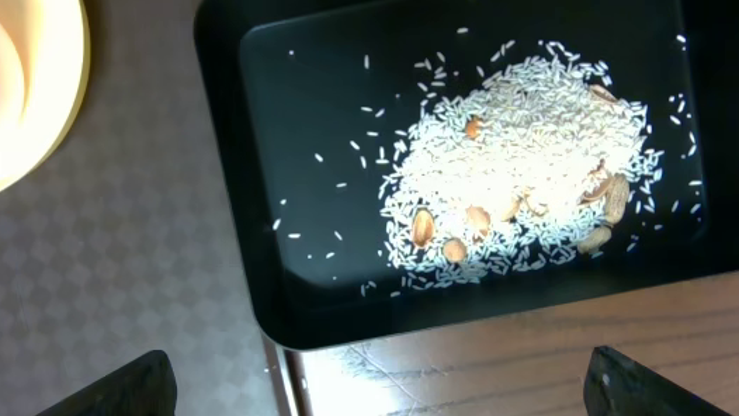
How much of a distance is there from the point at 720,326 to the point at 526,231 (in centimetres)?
13.3

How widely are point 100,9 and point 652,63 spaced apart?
314 mm

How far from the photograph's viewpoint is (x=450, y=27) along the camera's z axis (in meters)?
0.258

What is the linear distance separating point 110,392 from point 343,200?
19.2 centimetres

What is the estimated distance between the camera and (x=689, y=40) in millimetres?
255

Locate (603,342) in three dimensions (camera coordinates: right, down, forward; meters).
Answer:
(0.140, 0.081, 0.269)

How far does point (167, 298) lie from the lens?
10.56 inches

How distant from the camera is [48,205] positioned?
26.6 cm

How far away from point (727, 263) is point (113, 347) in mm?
348

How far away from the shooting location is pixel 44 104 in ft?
0.840

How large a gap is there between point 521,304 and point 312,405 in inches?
5.44

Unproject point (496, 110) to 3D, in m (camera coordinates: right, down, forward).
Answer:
(0.072, -0.055, 0.258)

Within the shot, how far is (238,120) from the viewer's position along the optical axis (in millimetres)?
253

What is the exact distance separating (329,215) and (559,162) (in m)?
0.133

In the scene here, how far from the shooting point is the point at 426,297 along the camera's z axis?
0.863 ft

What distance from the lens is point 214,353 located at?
27.0 centimetres

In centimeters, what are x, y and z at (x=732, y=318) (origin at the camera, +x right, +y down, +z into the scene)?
(21.7, 6.6, 26.7)

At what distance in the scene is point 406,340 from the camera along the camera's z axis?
270 millimetres
